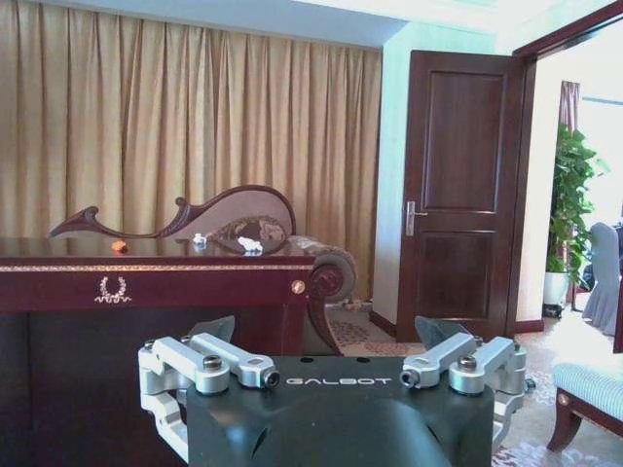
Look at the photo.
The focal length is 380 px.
**How far from the camera would you say pixel column 124, row 98 is? A rough figure will do.**
about 3.0 metres

**Which one is more in the foreground, pixel column 604, row 251 or pixel column 415, row 131?**
pixel column 415, row 131

**How far is pixel column 562, row 51 from me, looking through this camera? A rough figure will do.**
about 2.4 metres

**What's the depth of pixel column 215, row 16 in this frame? A rough figure will do.**
about 2.8 metres

**Has pixel column 33, row 140 got more than 2 metres of space between it and the camera? Write 1 for yes and 0 for no.**
1

**how far away is pixel column 384, row 93 from the camera in this shot
A rough figure will do.**
about 3.0 metres

